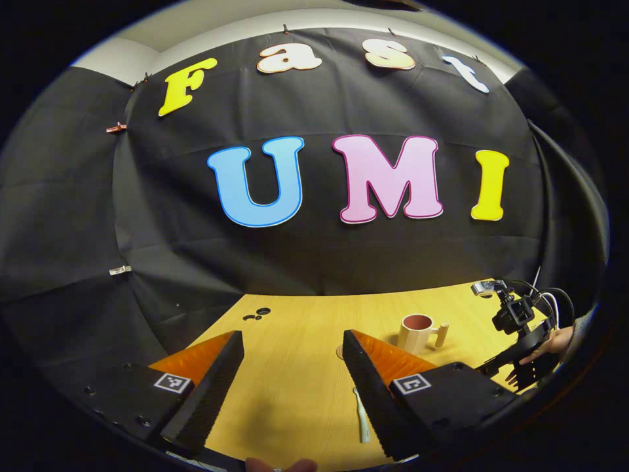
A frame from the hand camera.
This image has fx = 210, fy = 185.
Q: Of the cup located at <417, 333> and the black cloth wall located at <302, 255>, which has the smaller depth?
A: The cup is closer.
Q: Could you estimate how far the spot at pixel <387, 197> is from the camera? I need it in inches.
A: Approximately 25.0 inches.
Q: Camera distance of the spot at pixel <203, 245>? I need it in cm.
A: It's 71.9 centimeters away.
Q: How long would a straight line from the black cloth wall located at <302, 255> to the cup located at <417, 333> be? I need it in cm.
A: Looks like 47.7 centimeters.
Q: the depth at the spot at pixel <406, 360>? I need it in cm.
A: Its depth is about 9.0 centimeters.
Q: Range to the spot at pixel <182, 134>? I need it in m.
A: I'd say 0.600 meters.
